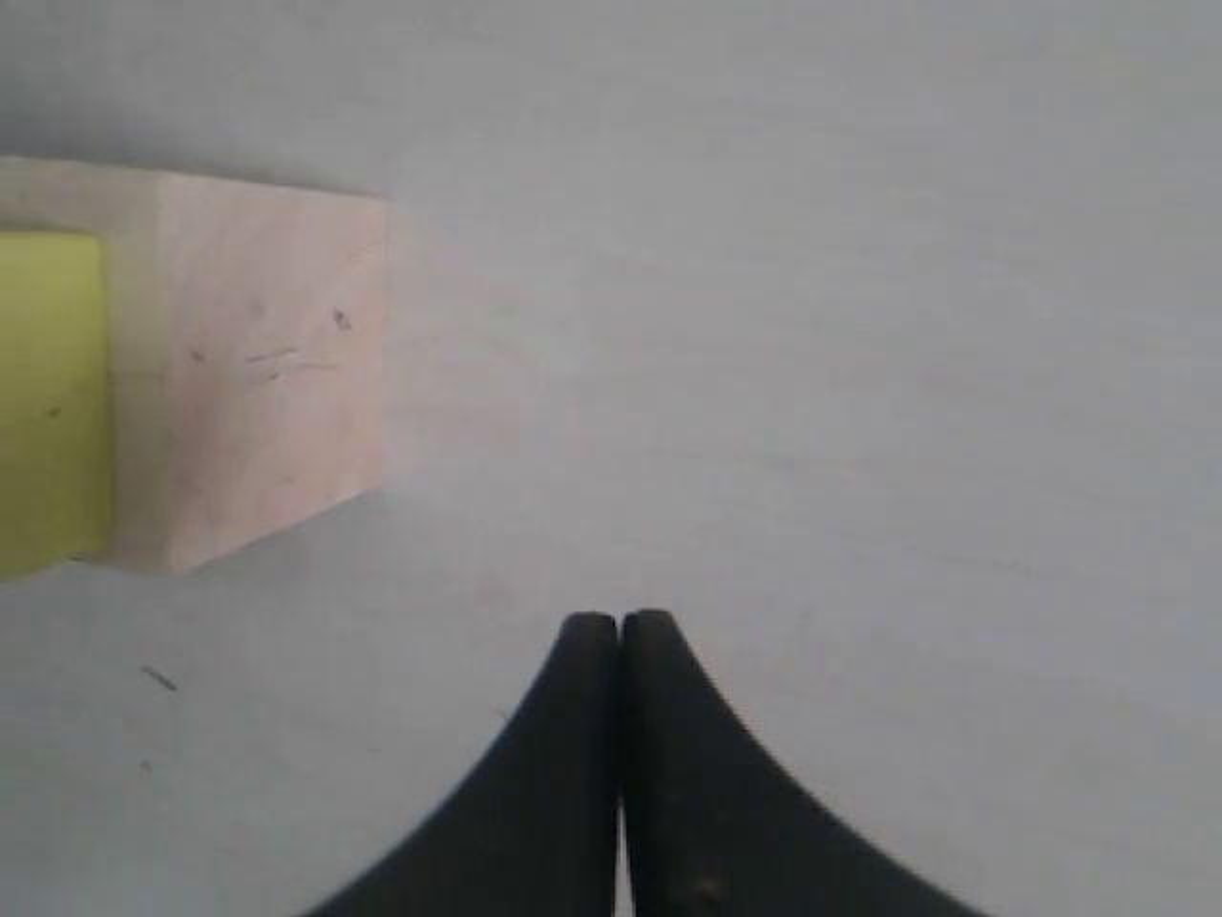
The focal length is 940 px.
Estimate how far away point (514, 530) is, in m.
0.25
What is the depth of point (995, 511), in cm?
21.4
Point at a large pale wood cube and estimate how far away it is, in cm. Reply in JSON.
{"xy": [249, 295], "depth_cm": 19.7}
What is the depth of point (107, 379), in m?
0.18
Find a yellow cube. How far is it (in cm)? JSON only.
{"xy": [58, 505], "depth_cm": 17.4}
